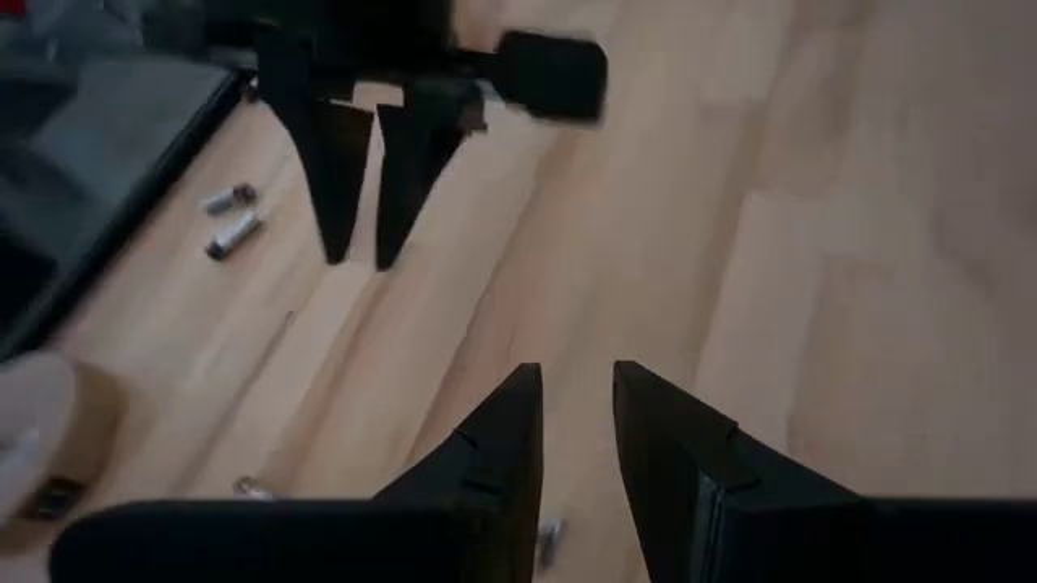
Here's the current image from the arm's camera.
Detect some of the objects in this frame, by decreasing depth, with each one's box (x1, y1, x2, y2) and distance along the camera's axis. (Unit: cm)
- small metal cylinder: [201, 183, 258, 215], 46.0 cm
- small metal cylinder: [206, 211, 262, 261], 43.3 cm
- beige tape roll: [0, 353, 123, 552], 35.7 cm
- small metal cylinder: [536, 518, 565, 572], 25.2 cm

